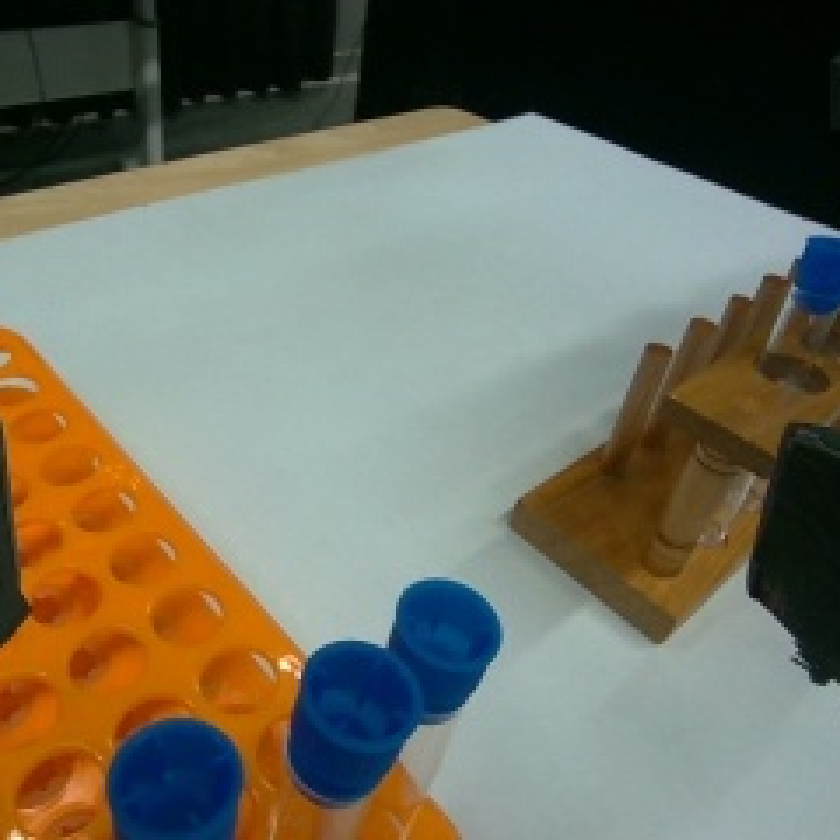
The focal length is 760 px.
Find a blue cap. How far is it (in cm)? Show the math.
Pixel: (173, 778)
Edges: (110, 778), (243, 778)
Size in the image = 243 - 110 = 133 px
Actual size ~ 1.6 cm
Distance = focal length * actual size / size in the image = 760 * 1.6 / 133 = 9.1 cm
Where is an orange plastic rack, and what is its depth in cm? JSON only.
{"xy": [148, 642], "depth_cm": 18.6}
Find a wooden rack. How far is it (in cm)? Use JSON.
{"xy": [642, 516], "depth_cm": 28.4}
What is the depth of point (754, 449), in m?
0.208
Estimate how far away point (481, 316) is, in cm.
41.5
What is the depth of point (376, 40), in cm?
155.1
